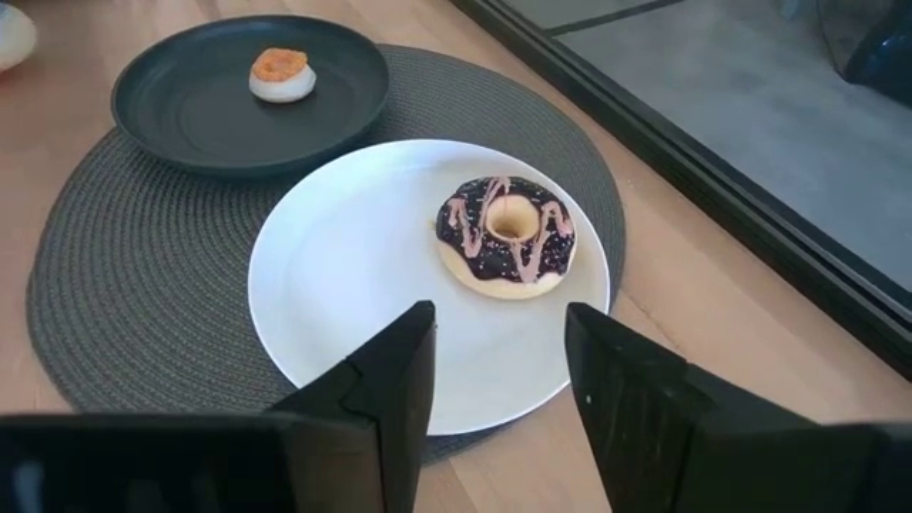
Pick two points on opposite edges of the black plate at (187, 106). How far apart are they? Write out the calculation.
Actual size ≈ 18.4 cm
Opposite edges: (111, 96), (385, 96)
Apparent size = 385 - 111 = 274 px
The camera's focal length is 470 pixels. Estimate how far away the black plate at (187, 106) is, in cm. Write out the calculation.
Depth = focal length * actual size / apparent size = 470 * 18.4 / 274 = 31.6 cm
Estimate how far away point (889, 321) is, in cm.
25.4
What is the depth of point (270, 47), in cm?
38.1
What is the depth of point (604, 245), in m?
0.288
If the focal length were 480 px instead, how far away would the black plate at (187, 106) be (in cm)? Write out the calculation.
Depth = focal length * actual size / apparent size = 480 * 18.4 / 274 = 32.2 cm
